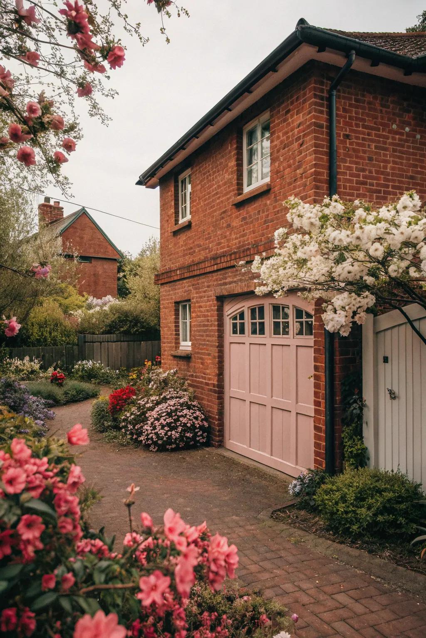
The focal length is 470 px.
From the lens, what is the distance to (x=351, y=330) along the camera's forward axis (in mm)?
5867

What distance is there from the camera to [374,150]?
21.0ft

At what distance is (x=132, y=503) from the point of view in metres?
1.94

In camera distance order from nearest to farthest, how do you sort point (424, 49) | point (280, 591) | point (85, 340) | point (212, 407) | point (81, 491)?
1. point (81, 491)
2. point (280, 591)
3. point (424, 49)
4. point (212, 407)
5. point (85, 340)

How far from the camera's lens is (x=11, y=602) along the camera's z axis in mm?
1495

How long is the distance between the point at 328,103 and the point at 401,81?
136cm

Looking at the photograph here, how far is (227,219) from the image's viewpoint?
830 cm

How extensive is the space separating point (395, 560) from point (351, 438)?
1.64 m

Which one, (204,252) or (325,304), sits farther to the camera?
(204,252)

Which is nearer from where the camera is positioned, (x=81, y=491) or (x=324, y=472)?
(x=81, y=491)

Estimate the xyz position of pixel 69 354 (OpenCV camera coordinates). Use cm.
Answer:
(-529, 129, 1714)

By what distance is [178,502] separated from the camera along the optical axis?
585 cm

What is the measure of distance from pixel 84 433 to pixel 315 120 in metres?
5.49

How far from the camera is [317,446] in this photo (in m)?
6.01

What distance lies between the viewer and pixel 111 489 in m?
6.33

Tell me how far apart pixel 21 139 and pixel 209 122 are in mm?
5378

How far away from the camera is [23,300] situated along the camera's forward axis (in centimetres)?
1628

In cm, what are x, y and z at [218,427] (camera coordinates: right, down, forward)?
(11, 205, 877)

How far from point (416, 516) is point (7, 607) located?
420 cm

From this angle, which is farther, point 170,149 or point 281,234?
point 170,149

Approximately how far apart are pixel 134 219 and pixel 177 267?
16.7 meters

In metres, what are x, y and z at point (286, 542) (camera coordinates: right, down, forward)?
(0.75, 2.29, 4.75)

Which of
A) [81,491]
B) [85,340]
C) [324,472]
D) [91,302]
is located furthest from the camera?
[91,302]
